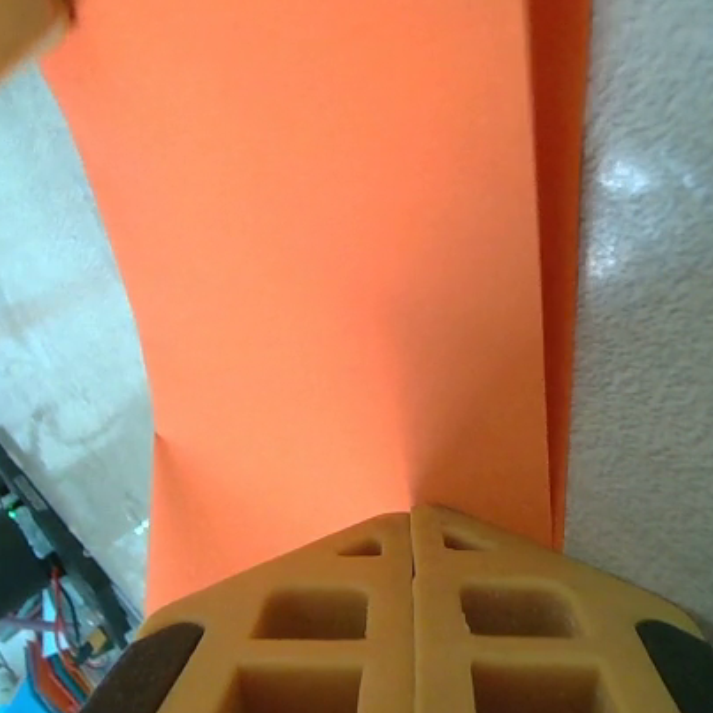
* **distance from fingertips to the thin bright orange paper sheet near (x=291, y=80):** 6.1 cm
